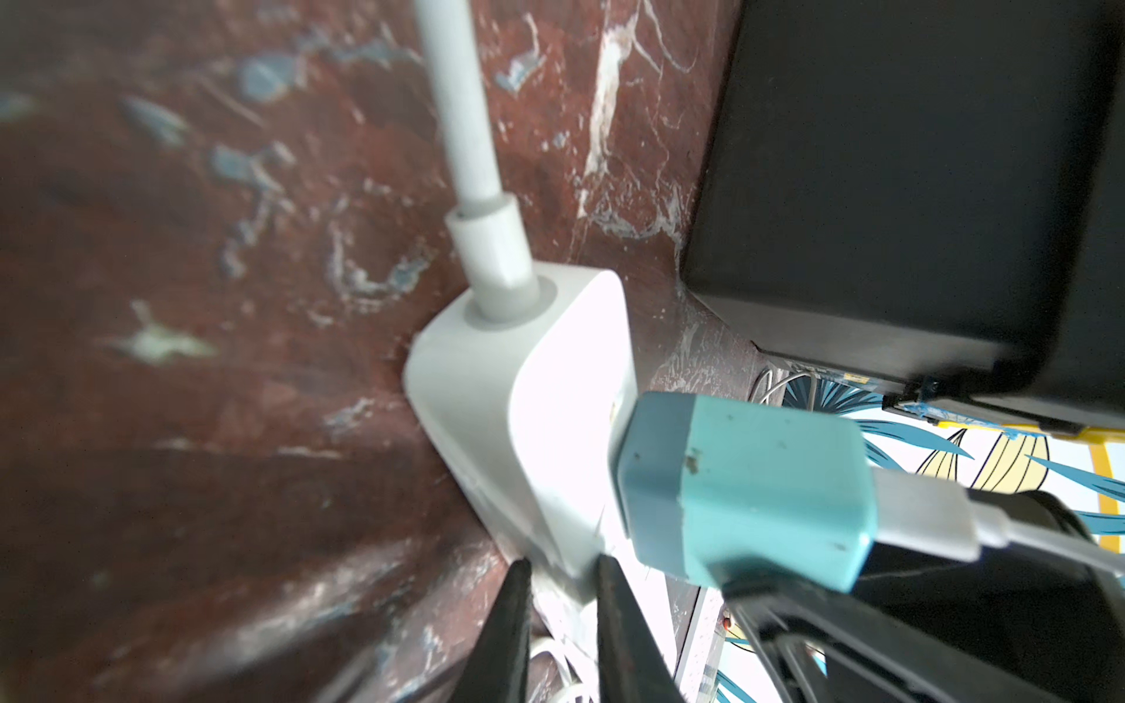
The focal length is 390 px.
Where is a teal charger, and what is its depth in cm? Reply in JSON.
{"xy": [744, 481], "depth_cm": 7.4}
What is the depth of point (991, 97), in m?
0.11
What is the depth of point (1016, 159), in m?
0.11
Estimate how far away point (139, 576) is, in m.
0.05
